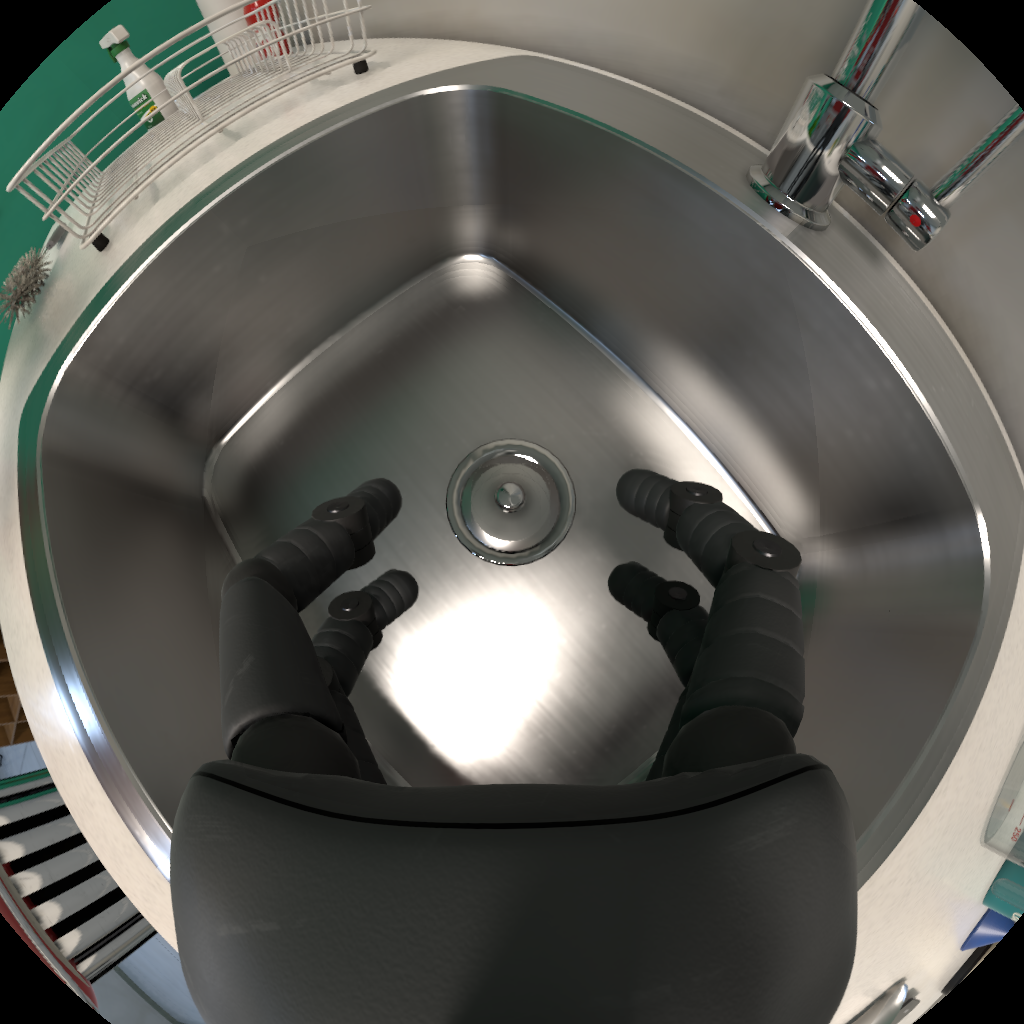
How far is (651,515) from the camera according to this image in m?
0.11

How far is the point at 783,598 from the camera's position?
58 mm

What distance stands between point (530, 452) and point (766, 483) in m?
0.18

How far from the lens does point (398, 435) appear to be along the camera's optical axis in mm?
283

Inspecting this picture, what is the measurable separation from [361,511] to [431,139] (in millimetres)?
291

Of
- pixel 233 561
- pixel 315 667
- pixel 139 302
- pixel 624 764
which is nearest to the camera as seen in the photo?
pixel 315 667

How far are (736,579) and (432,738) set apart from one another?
25.0cm

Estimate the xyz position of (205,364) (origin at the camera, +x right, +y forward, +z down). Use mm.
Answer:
(-234, 220, -113)

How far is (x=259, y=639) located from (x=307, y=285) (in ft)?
0.97

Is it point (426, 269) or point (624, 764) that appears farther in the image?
point (426, 269)

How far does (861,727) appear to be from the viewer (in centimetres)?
12.1

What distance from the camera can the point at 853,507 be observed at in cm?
18.2

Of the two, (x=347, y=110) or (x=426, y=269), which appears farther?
(x=426, y=269)

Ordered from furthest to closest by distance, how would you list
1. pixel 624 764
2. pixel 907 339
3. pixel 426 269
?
pixel 426 269 → pixel 624 764 → pixel 907 339

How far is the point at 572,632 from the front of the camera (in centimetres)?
25.6

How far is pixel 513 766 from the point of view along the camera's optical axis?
238 mm

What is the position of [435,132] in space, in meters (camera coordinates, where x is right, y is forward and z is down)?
(-0.056, 0.187, -0.278)

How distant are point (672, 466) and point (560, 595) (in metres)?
0.13

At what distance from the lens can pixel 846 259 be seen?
0.12 metres

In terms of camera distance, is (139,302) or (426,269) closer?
(139,302)

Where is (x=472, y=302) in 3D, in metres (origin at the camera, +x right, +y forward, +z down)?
(-0.034, 0.306, -0.182)

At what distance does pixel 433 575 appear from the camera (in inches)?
10.40

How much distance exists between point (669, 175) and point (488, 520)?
240 millimetres
